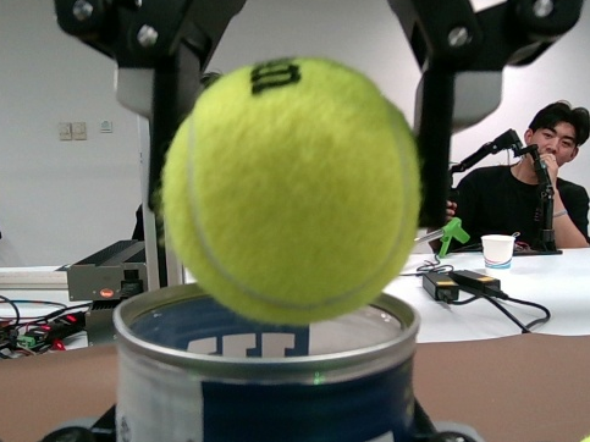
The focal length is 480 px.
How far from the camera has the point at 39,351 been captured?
666mm

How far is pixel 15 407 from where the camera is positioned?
1.629 ft

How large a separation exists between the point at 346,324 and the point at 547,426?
0.41 metres

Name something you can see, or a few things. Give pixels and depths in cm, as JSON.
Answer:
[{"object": "tennis ball", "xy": [292, 189], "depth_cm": 9.1}, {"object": "upright can", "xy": [265, 421], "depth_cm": 8.6}]

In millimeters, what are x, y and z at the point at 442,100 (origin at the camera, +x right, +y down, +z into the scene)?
(38, -31, 122)

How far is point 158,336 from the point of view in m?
0.12

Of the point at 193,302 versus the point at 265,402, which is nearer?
the point at 265,402

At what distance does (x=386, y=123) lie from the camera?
3.81 inches

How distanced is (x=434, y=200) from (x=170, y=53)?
7.9 centimetres

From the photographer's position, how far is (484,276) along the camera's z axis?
3.013ft

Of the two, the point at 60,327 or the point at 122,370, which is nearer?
the point at 122,370

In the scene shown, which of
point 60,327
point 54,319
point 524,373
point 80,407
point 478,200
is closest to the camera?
point 80,407

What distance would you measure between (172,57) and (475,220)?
1480 millimetres

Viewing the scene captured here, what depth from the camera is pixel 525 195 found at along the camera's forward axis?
1448mm

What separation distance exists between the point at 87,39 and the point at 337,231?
8.4cm

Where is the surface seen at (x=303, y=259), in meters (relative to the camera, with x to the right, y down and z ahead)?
(0.002, 0.008, 0.096)

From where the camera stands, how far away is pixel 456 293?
2.826 ft

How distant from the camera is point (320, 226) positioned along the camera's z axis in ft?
0.31
